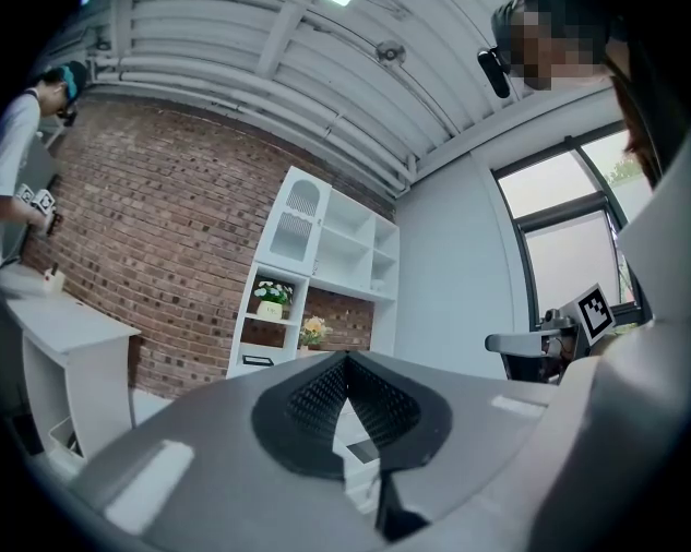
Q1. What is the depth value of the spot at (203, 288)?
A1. About 31.5 in from the camera.

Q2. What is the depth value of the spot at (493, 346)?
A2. About 6.8 in from the camera.

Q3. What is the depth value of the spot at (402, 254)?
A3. About 69.2 in from the camera.

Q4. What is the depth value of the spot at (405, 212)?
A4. About 73.5 in from the camera.

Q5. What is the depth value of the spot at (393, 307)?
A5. About 47.9 in from the camera.

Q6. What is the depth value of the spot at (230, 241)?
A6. About 36.5 in from the camera.

